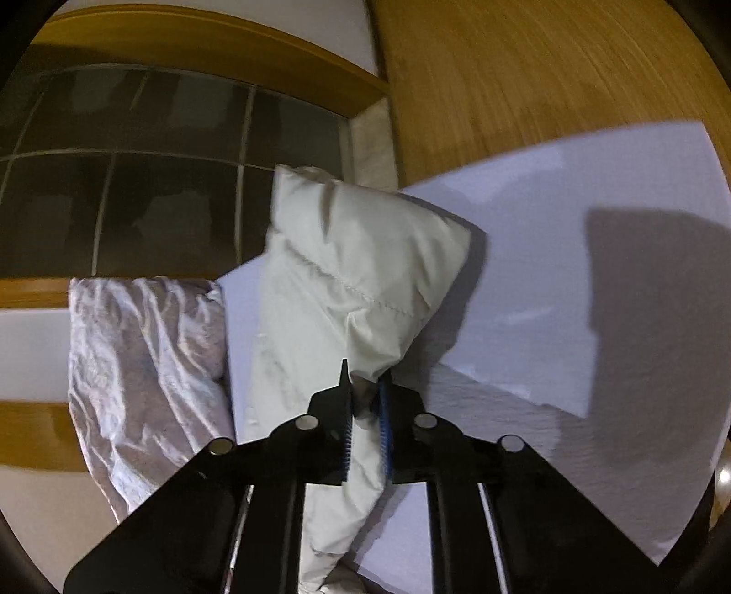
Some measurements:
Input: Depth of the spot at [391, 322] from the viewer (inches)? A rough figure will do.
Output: It's 5 in away.
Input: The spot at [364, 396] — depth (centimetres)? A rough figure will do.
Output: Roughly 11 cm.
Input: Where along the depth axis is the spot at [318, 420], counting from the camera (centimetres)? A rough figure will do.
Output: It's roughly 8 cm from the lens.
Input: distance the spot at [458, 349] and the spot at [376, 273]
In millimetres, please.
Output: Around 61 mm, point to point.
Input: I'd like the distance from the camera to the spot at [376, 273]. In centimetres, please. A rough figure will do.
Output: Roughly 12 cm.
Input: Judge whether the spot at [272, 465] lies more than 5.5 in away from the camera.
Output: No
